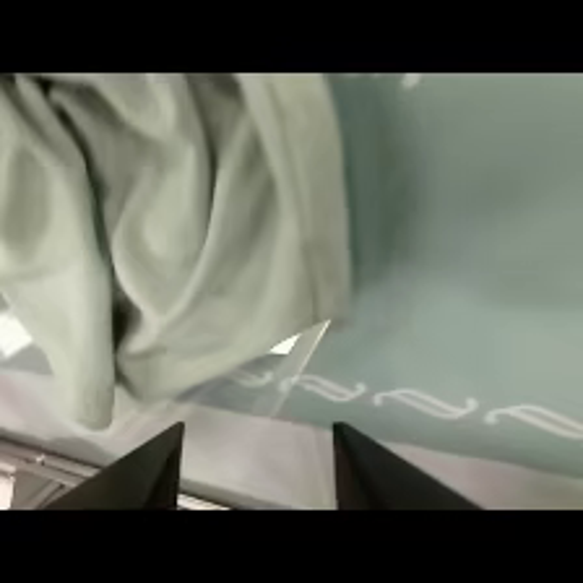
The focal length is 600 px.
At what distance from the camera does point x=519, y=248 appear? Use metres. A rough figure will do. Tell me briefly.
The depth is 0.16 m.
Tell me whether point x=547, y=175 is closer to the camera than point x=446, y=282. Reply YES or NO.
YES.
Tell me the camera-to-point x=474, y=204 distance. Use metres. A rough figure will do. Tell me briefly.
Depth: 0.15 m.
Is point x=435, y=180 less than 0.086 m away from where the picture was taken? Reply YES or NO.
NO.
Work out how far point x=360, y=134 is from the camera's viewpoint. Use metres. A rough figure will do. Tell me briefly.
I'd estimate 0.16 m.
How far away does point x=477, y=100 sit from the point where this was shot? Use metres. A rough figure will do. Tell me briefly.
I'd say 0.14 m.
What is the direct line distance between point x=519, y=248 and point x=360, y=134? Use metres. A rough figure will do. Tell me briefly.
~0.05 m
